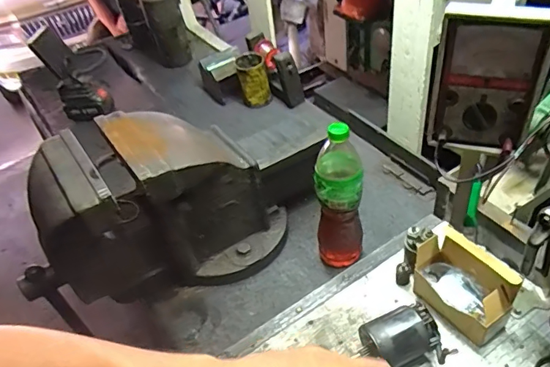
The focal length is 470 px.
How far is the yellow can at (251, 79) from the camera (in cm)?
116.9
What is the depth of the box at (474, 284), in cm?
69.3
